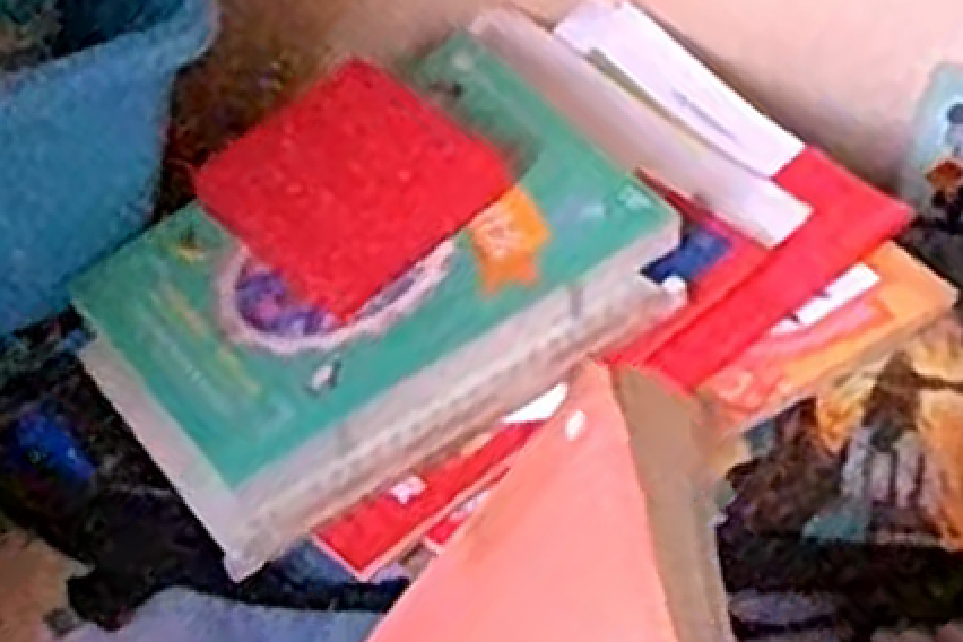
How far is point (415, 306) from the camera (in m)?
0.702
